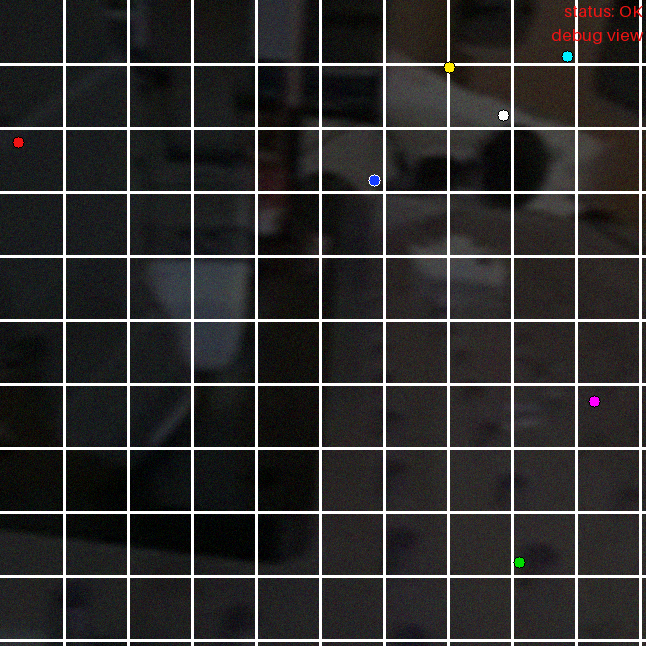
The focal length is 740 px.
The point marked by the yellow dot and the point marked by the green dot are 295 centimetres apart.
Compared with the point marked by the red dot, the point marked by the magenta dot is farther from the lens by 13 centimetres.
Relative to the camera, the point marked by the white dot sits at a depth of 122 centimetres.
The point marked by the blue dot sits 128 centimetres from the camera.
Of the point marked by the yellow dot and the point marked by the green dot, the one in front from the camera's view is the point marked by the green dot.
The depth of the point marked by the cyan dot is 269 centimetres.
